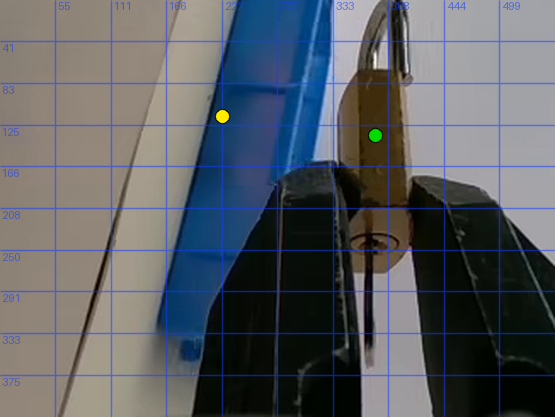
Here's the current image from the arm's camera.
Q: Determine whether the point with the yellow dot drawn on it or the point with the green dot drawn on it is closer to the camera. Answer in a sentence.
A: Between the point with the yellow dot drawn on it and the point with the green dot drawn on it, the one more in the foreground is the point with the green dot drawn on it.
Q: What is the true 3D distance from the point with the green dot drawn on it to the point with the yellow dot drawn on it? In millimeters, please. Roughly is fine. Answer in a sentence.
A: The direct distance between the point with the green dot drawn on it and the point with the yellow dot drawn on it works out to 334mm.
